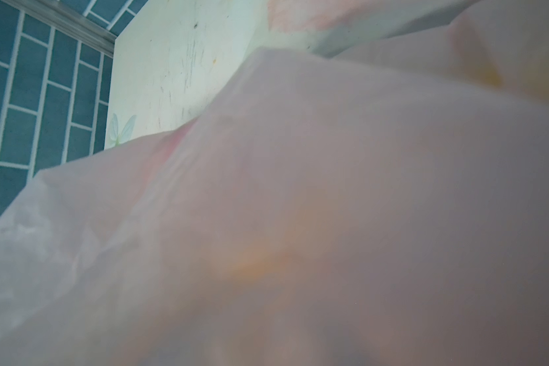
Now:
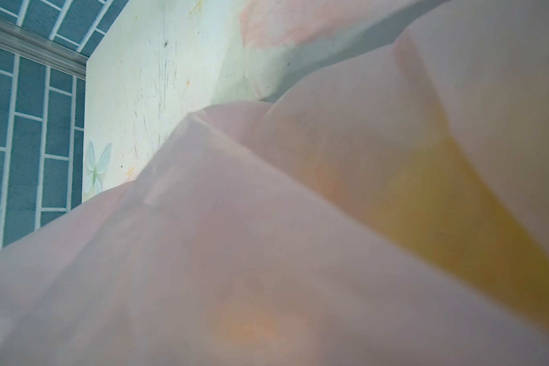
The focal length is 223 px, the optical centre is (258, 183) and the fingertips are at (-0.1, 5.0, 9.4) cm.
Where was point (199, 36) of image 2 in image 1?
[228, 19]
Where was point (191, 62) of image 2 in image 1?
[219, 42]
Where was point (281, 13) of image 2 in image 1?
[305, 2]
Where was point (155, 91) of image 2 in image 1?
[182, 68]
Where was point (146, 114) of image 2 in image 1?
[172, 89]
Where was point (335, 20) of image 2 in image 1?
[353, 10]
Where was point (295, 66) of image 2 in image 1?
[315, 49]
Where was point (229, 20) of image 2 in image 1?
[257, 6]
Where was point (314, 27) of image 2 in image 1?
[334, 15]
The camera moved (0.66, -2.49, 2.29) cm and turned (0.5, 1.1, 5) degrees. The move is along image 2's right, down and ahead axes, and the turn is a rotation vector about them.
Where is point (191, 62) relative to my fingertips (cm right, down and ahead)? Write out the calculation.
Match in image 1: (219, 42)
Lens distortion: small, but non-square pixels can throw off triangulation
Depth ≈ 22.6 cm
Right of the camera ≈ -6.8 cm
Down from the camera ≈ -11.6 cm
From the fingertips = (right, down, depth) - fingertips = (-6.8, -11.6, 22.6) - (-0.1, 5.0, 9.4) = (-6.7, -16.6, 13.2) cm
Between the fingers? no
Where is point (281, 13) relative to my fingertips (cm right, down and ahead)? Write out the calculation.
Match in image 1: (305, 2)
Lens distortion: small, but non-square pixels can throw off triangulation
Depth ≈ 16.2 cm
Right of the camera ≈ 1.6 cm
Down from the camera ≈ -11.6 cm
From the fingertips = (right, down, depth) - fingertips = (1.6, -11.6, 16.2) - (-0.1, 5.0, 9.4) = (1.7, -16.6, 6.8) cm
Between the fingers? no
